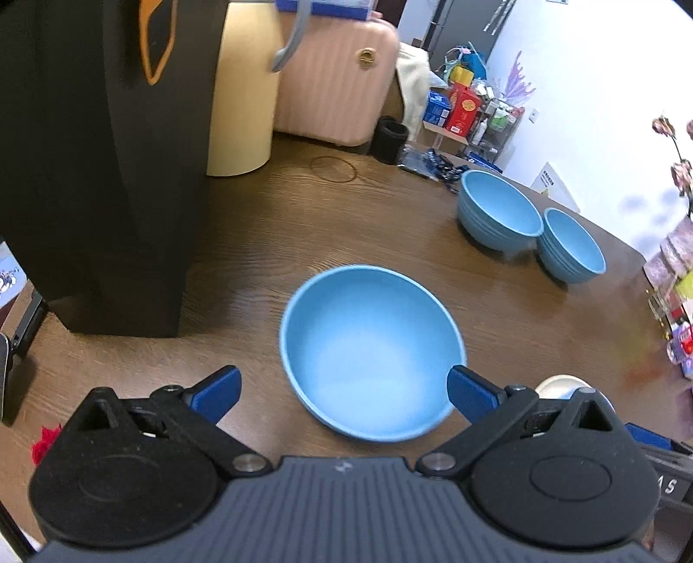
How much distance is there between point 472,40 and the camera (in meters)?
2.15

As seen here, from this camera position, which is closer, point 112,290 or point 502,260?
point 112,290

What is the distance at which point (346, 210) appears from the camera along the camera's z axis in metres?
0.45

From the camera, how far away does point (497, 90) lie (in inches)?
72.07

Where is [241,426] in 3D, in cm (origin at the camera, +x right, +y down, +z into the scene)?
(-9.0, 11.8, 25.0)

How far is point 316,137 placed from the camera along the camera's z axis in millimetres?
529

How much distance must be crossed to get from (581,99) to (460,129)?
0.82m

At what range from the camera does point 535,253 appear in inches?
20.36

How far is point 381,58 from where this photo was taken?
40.3cm

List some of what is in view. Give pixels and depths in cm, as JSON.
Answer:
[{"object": "light blue bowl", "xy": [373, 351], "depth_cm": 30.6}, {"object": "tall black box", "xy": [95, 152], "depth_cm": 11.6}, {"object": "yellow bin", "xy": [243, 95], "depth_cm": 34.3}]

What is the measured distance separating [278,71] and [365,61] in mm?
147

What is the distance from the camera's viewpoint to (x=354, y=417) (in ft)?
0.90

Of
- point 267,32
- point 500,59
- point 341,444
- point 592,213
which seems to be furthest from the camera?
point 500,59

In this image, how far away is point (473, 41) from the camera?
7.091ft

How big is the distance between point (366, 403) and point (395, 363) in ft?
0.16

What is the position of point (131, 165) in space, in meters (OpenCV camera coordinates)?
(-0.122, -0.070, 0.144)

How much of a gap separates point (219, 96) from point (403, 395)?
40.0 centimetres

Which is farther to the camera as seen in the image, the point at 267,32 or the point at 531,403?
the point at 267,32
